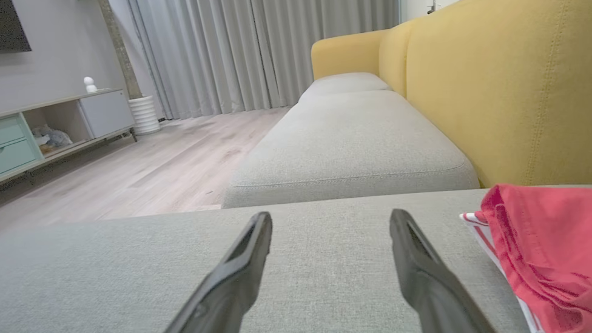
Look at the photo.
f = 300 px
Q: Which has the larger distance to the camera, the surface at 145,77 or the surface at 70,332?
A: the surface at 145,77
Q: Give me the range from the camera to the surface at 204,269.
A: around 0.301 meters
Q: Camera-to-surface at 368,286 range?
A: around 0.237 meters
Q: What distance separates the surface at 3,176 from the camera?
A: around 1.849 meters
